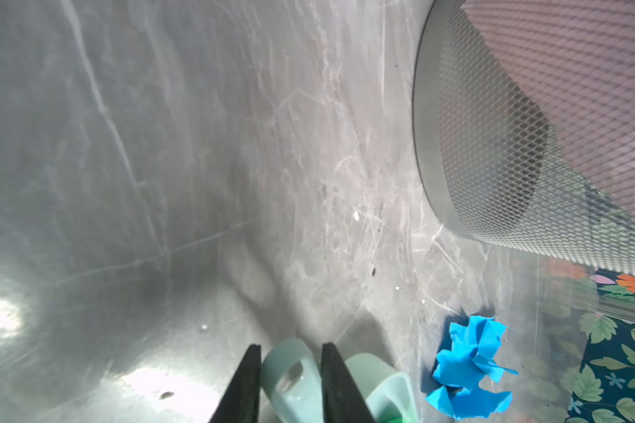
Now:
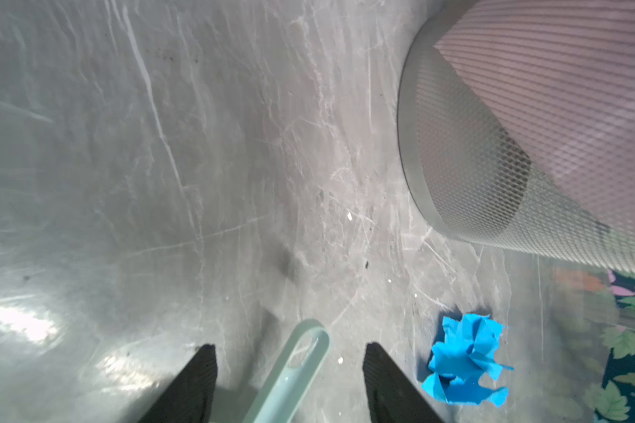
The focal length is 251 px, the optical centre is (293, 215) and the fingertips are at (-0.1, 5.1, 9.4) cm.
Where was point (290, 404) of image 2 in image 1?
out of view
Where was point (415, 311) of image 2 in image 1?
[422, 319]
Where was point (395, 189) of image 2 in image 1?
[407, 183]
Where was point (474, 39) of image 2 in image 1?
[515, 0]
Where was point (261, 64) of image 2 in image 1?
[248, 13]
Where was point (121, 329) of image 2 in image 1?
[50, 385]
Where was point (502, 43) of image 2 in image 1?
[555, 5]
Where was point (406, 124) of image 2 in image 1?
[424, 104]
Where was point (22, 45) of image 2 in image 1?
out of view
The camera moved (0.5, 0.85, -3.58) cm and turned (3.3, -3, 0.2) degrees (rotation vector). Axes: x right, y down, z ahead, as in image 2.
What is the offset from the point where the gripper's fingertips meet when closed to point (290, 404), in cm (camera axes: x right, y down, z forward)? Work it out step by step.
In image 1: out of view, so can't triangulate
Depth ≈ 13.8 cm
Right of the camera ≈ -0.1 cm
Down from the camera ≈ 9.7 cm
From the fingertips = (right, down, depth) - fingertips = (-0.1, 9.7, 13.8) - (-0.1, 5.1, 9.4) = (0.0, 4.6, 4.4) cm
Between the fingers? no
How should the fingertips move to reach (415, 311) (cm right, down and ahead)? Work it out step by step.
In image 1: (422, 319)
Lens distortion: small
Without the rotation = (422, 319) rotated by (-3.3, 3, -0.2) degrees = (443, 339)
Shift in x = 443 - 415 = 28 px
Pixels from centre = 443 - 293 = 150 px
Depth = (focal length * move right - pixels from centre * move ahead) / shift = (251 * 0.5 - 150 * (-3.58)) / 28 = (125.5 - (-537)) / 28 = 662.5 / 28 = 23.7 cm
Right of the camera ≈ 11.7 cm
Down from the camera ≈ 8.5 cm
From the fingertips = (right, down, depth) - fingertips = (11.7, 8.5, 23.7) - (-0.1, 5.1, 9.4) = (11.8, 3.4, 14.3) cm
Between the fingers? no
